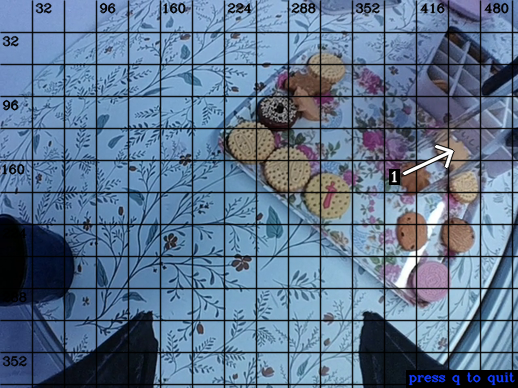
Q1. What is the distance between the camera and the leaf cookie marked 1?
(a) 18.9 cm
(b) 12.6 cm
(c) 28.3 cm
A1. (c)

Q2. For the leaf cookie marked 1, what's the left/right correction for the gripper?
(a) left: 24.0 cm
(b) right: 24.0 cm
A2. (b)

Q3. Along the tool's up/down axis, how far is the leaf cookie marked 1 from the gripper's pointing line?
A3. up: 0.9 cm

